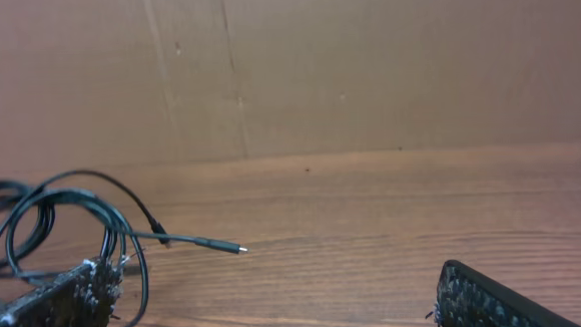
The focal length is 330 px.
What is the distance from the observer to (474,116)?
58.2 cm

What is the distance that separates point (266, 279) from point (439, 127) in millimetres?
427

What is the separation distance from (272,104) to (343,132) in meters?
0.143

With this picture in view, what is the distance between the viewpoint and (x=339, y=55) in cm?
56.2

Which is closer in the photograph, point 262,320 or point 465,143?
point 262,320

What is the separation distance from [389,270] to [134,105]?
560mm

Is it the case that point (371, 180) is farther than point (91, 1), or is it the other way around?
point (91, 1)

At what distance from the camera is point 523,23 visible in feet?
1.681

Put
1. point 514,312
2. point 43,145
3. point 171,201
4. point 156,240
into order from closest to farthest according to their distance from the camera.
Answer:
point 514,312 → point 156,240 → point 171,201 → point 43,145

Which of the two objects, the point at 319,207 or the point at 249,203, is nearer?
the point at 319,207

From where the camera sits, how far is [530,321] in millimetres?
64

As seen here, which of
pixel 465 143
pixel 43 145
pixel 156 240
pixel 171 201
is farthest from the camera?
pixel 43 145

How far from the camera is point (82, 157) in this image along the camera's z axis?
70.7cm

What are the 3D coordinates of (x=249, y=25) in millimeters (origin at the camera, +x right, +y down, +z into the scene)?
(-71, -239, 557)

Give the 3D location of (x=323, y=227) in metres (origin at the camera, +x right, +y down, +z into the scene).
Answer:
(0.042, 0.083, 0.426)

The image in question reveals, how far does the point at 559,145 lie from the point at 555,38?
0.572ft

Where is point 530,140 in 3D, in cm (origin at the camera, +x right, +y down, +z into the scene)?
(42.7, -4.0, 58.4)

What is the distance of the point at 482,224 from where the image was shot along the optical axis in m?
0.398

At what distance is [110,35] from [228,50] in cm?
22.7

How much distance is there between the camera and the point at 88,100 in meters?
0.649

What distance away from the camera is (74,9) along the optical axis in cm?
57.5

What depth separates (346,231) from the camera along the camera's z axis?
0.415 meters

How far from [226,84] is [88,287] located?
1.840 ft
